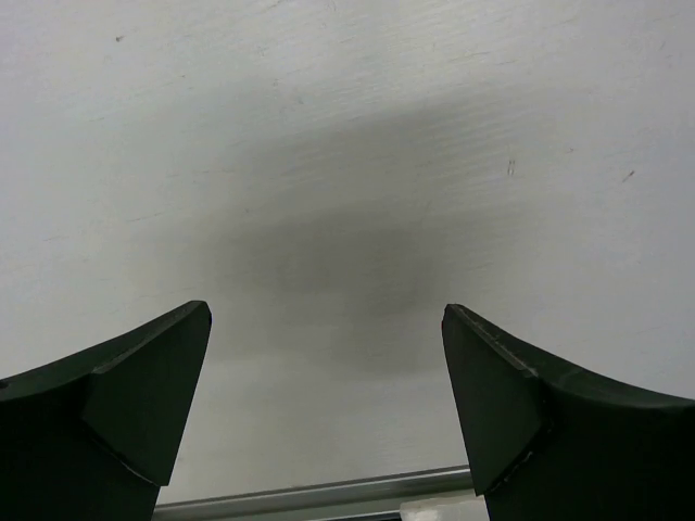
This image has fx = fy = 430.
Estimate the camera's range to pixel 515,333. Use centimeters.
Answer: 23.3 cm
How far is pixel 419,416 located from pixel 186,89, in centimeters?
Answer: 22.4 cm
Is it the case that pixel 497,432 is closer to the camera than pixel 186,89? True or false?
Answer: true
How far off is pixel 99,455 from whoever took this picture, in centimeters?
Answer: 8.4 cm
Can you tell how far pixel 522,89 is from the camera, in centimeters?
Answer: 17.3 cm
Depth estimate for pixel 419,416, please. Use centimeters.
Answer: 26.8 cm
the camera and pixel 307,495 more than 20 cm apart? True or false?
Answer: true
